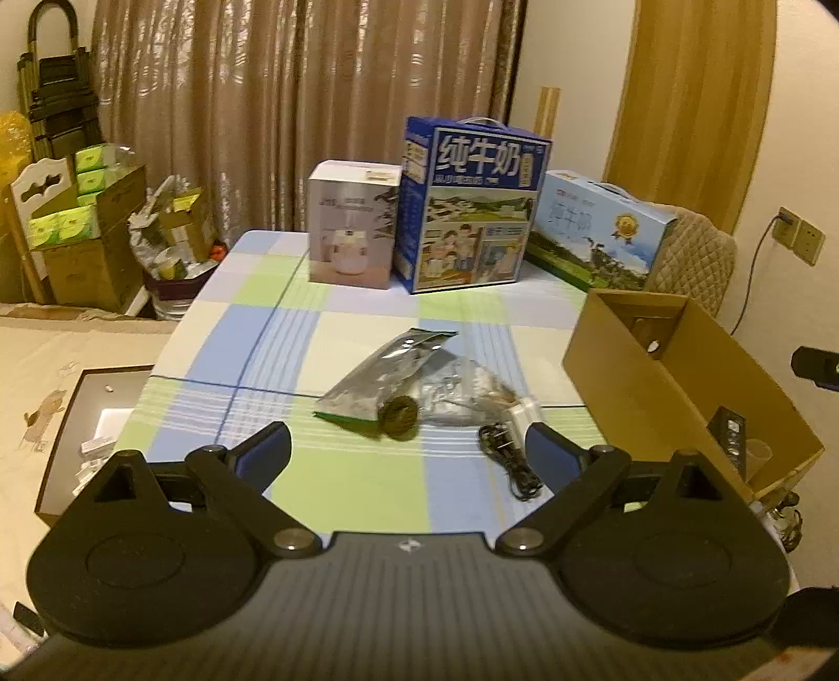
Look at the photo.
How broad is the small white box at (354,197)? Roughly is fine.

5 inches

